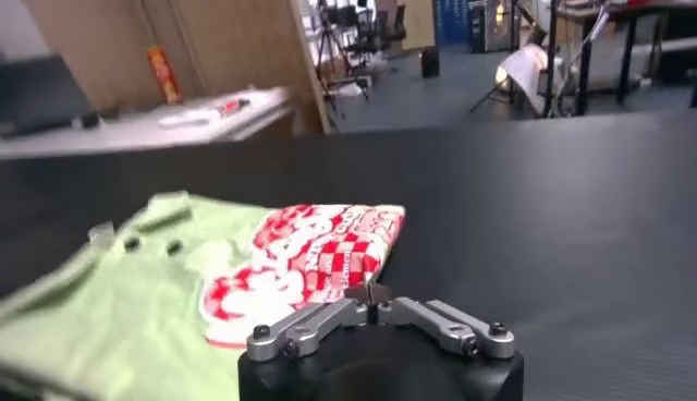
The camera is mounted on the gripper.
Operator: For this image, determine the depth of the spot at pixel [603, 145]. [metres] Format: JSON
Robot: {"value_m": 0.347}
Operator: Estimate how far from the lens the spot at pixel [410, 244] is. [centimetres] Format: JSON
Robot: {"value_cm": 30.3}
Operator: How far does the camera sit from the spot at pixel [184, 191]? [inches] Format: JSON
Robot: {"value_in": 23.4}
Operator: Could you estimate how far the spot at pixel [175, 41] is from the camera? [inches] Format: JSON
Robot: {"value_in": 56.8}
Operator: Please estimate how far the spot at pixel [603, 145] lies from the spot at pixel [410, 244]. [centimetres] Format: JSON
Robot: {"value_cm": 22.2}
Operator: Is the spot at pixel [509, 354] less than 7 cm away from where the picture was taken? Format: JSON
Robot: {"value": false}
